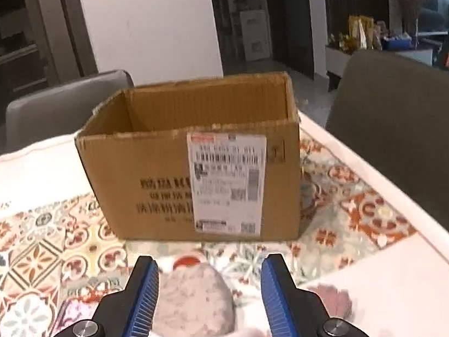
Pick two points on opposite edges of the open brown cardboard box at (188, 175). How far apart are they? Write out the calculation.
Actual size ≈ 20.7 cm
Edge pixels: (186, 80), (190, 240)
Apparent size = √((190 - 186)² + (240 - 80)²) = 160 px
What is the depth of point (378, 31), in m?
2.170
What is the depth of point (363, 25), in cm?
211.4
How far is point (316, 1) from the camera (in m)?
2.416
